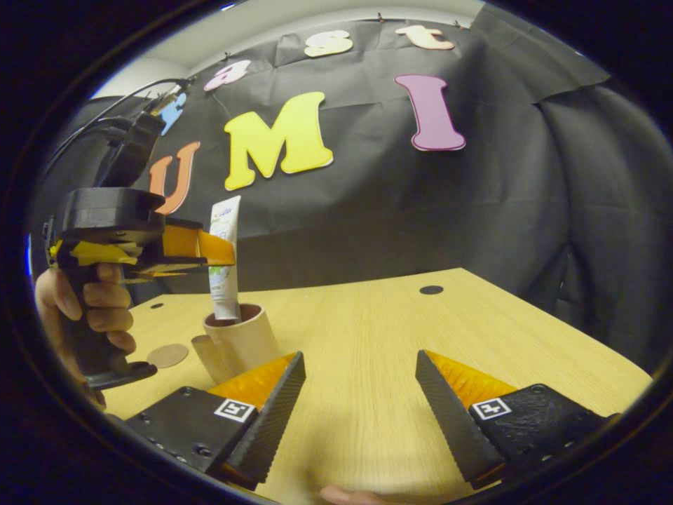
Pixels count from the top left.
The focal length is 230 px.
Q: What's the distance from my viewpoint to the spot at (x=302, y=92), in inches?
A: I'd estimate 21.2 in.
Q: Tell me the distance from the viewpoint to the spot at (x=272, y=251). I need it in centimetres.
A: Roughly 61.8 cm from the viewpoint.
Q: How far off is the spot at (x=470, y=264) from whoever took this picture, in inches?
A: Depth: 21.6 in.
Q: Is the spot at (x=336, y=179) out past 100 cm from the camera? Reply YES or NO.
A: NO
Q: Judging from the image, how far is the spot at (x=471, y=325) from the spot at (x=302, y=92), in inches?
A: approx 32.3 in
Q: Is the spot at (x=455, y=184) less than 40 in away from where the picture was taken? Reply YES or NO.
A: YES
